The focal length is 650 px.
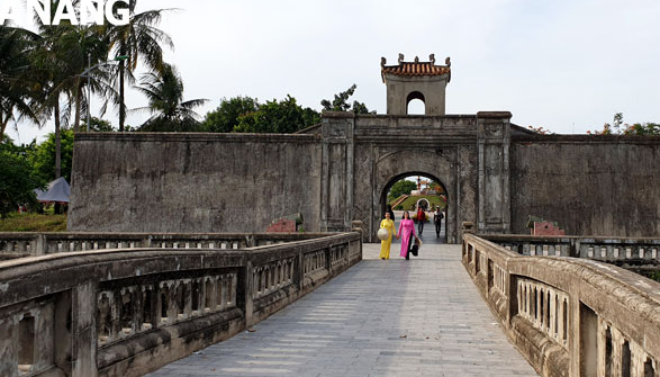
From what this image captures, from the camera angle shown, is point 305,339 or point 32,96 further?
point 32,96

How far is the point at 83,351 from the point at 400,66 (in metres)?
27.2

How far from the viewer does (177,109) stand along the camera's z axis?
4099 cm

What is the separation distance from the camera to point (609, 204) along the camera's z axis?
2606 cm

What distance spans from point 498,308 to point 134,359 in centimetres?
512

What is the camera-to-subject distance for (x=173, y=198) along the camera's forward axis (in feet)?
89.4

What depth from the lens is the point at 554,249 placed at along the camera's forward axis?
16.5m

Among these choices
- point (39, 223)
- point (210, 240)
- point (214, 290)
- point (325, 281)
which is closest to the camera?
point (214, 290)

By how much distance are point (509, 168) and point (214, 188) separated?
482 inches

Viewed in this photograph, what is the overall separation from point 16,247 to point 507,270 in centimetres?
1087

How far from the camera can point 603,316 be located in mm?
3672

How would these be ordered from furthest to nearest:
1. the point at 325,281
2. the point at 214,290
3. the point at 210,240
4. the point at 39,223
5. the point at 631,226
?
the point at 39,223 > the point at 631,226 > the point at 210,240 > the point at 325,281 > the point at 214,290

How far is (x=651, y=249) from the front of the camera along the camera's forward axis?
52.1 ft

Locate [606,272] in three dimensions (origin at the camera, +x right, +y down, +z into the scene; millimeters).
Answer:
(1645, 501, 3863)

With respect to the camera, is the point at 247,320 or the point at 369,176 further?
the point at 369,176

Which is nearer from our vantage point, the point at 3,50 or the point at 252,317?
the point at 252,317

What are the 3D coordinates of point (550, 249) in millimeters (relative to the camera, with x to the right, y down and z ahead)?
(5632, 1551, 16583)

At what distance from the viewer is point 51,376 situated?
3867 mm

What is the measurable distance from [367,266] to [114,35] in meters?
22.5

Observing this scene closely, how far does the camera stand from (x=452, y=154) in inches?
1050

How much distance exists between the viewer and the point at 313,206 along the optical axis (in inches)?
1058

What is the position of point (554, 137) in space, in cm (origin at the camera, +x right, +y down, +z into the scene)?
(916, -206, 2638)

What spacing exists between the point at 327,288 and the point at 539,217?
649 inches
